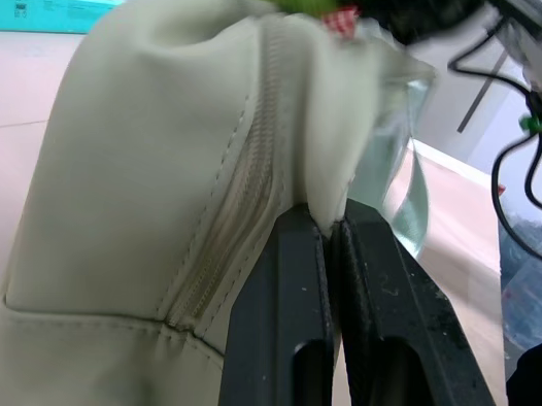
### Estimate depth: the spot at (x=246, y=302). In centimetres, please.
Approximately 6.5 centimetres.

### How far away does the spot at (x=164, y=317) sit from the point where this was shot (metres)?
Approximately 0.104 metres.

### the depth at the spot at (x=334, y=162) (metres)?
Approximately 0.084 metres.

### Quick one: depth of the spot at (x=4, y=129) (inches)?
Approximately 11.9 inches.

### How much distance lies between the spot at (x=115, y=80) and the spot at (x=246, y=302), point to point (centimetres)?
Approximately 6.6 centimetres.

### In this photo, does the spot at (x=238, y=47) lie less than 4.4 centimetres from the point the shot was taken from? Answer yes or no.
No.

